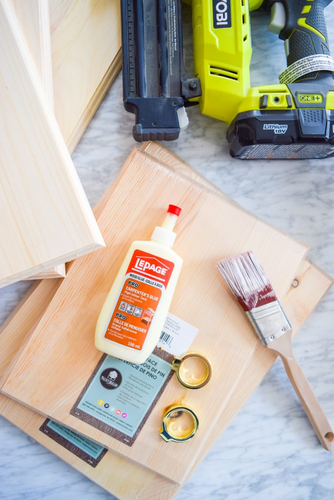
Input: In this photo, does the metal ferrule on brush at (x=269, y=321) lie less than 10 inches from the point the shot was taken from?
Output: No.
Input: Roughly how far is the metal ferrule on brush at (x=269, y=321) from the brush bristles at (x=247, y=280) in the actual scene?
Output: About 2.0 inches.
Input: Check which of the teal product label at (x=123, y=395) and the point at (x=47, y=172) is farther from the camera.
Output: The teal product label at (x=123, y=395).
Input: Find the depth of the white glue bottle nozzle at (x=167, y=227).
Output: About 21.7 inches.
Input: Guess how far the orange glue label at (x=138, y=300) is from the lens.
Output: About 21.1 inches.
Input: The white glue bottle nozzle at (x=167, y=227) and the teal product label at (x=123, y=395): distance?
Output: About 7.4 inches.
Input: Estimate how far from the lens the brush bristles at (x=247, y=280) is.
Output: About 22.2 inches.
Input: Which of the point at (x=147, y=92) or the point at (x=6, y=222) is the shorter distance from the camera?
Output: The point at (x=6, y=222).
